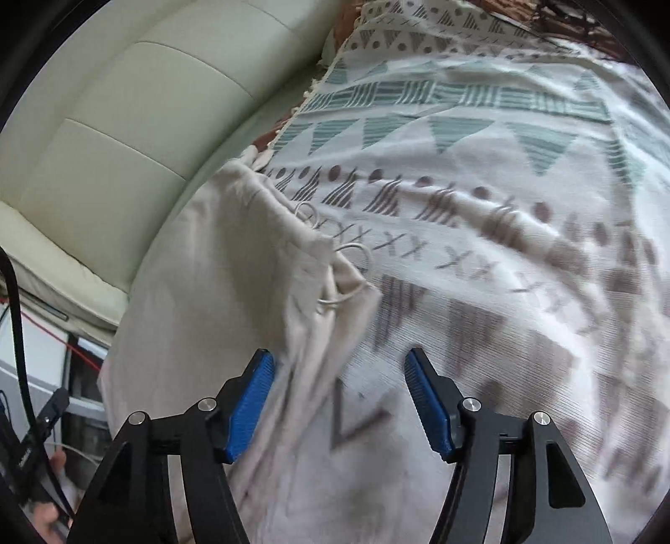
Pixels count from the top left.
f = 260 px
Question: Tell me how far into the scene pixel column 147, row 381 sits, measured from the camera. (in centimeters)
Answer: around 19.6 centimeters

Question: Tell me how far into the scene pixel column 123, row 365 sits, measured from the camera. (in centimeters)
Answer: around 21.8 centimeters

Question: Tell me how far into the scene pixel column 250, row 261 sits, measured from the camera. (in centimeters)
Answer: around 18.5 centimeters

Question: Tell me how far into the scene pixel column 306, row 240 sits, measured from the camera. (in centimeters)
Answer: around 14.9 centimeters

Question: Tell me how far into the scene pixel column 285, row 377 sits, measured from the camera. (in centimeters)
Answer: around 12.8 centimeters

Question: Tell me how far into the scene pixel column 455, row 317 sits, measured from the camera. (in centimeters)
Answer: around 12.9 centimeters

